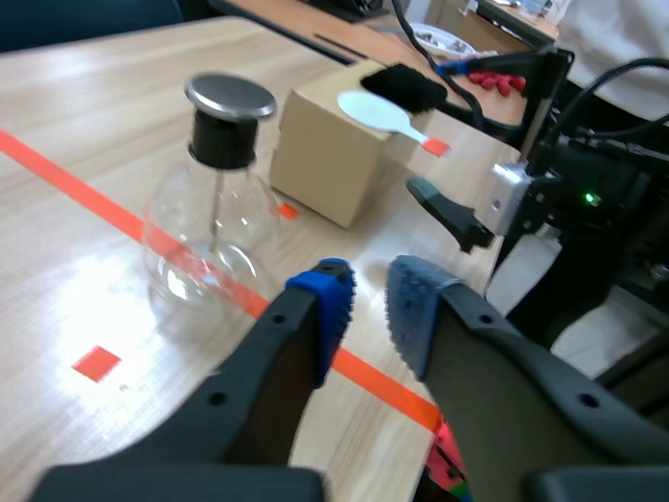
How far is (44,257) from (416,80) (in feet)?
1.23

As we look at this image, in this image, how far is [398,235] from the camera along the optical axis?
42.8 cm

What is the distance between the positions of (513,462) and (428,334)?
0.04m

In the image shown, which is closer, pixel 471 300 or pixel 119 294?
pixel 471 300

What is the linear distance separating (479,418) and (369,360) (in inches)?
9.15

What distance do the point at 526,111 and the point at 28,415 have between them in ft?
2.86

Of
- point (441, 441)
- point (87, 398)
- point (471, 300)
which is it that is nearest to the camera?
point (471, 300)

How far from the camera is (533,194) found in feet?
0.97

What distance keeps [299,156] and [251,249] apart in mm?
144

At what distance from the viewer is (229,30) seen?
27.27 inches

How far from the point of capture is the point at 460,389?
0.09 metres

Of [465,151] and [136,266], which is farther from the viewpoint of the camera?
[465,151]

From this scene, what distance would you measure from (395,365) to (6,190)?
345mm

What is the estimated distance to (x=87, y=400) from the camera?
0.794ft

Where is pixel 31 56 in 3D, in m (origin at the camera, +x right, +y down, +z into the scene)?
(-0.361, -0.239, 0.480)

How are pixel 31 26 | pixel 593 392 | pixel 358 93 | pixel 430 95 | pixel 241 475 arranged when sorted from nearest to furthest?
pixel 241 475
pixel 593 392
pixel 358 93
pixel 430 95
pixel 31 26

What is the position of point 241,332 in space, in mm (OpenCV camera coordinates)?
(-70, 53, 301)

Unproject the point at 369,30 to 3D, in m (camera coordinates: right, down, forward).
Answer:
(0.068, -0.500, 0.891)

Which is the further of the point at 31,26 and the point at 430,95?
the point at 31,26

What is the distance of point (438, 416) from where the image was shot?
295 millimetres

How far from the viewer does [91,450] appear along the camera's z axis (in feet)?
0.74

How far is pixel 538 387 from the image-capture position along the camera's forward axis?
6.7 cm

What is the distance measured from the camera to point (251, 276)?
0.979ft
